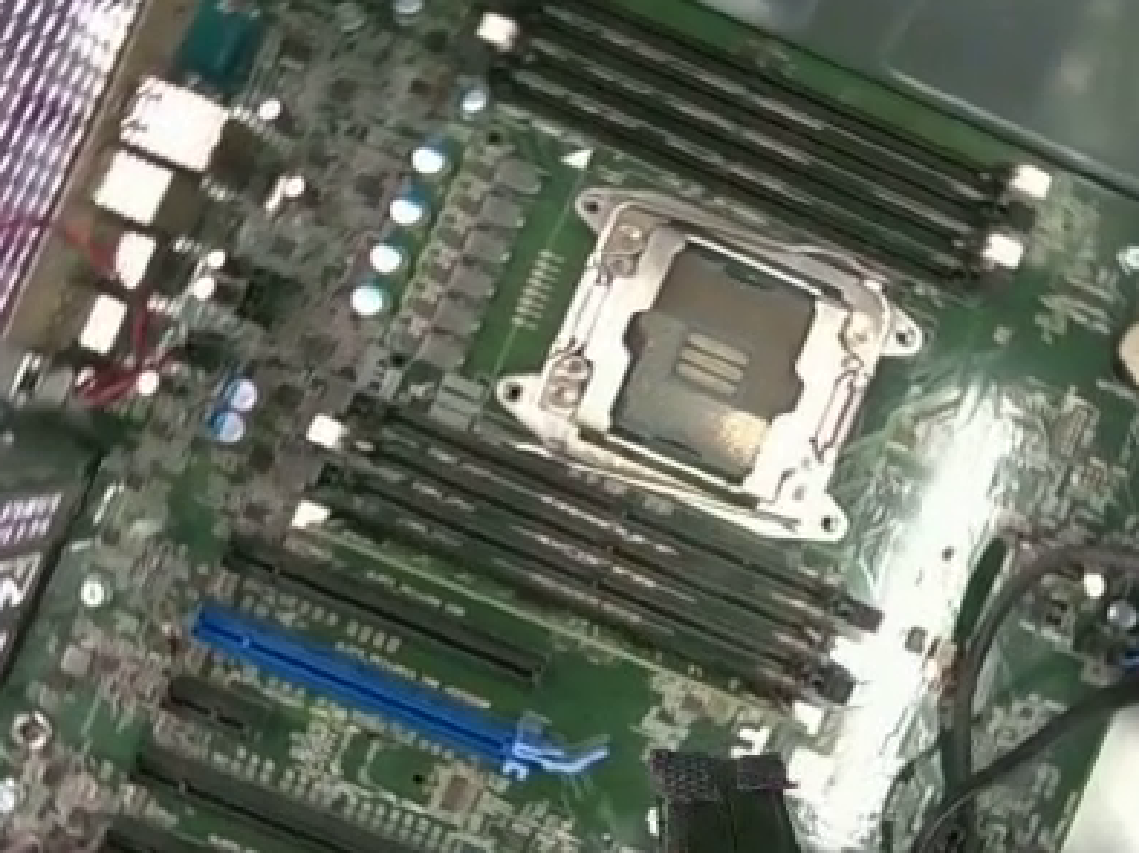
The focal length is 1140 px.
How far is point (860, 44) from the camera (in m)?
0.308
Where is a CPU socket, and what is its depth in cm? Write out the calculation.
Location: (715, 357)
Edge pixels: (572, 307), (858, 417)
Apparent span = sqrt((858 - 572)^2 + (417 - 307)^2) = 306 px
Real span: about 8.5 cm
Distance from the camera = focal length * real span / apparent span = 1140 * 8.5 / 306 = 31.7 cm
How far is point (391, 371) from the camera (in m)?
0.313
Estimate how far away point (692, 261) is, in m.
0.316
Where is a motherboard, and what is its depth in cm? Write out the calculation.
Location: (625, 371)
Edge pixels: (43, 385), (935, 706)
Apparent span = sqrt((935 - 43)^2 + (706 - 385)^2) = 948 px
Real span: about 25.6 cm
Distance from the camera = focal length * real span / apparent span = 1140 * 25.6 / 948 = 30.8 cm
